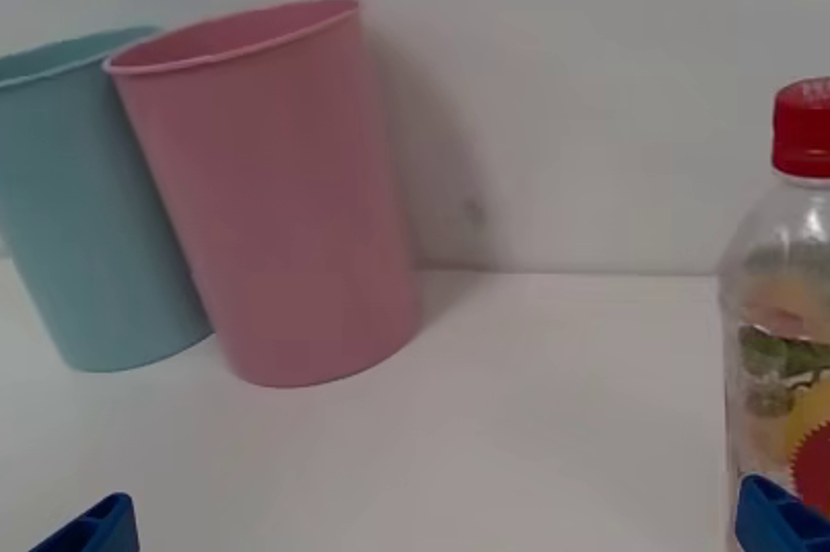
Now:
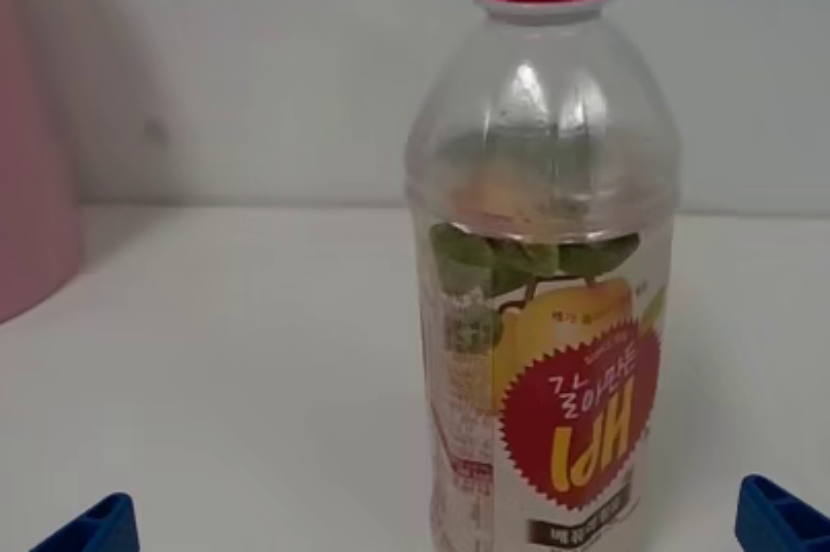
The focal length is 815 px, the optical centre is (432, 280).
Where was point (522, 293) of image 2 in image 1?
[809, 376]
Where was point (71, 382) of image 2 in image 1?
[426, 416]
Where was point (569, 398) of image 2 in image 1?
out of view
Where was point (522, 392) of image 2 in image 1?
[809, 448]
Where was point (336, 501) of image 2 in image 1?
[644, 524]
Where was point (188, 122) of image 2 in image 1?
[502, 203]
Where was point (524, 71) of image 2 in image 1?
[811, 221]
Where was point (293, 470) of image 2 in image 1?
[607, 497]
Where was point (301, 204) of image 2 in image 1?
[595, 270]
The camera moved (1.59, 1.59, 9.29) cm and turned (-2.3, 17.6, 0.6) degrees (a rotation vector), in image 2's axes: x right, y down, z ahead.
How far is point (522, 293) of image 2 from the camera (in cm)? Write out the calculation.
Same point in image 1: (809, 376)
Lens distortion: small
Without the rotation = (809, 376) rotated by (2.3, -17.6, -0.6) degrees = (535, 334)
Parallax in y = 334 - 293 = 41 px
Pixels from centre = 334 - 280 = 54 px
Depth = (focal length * move down - pixels from centre * move ahead) / parallax = (815 * 1.59 - 54 * 9.29) / 41 = (1295.85 - 501.66) / 41 = 794.19 / 41 = 19.4 cm
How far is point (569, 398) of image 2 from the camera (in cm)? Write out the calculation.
Same point in image 1: out of view, so can't triangulate
Estimated depth: about 19.9 cm
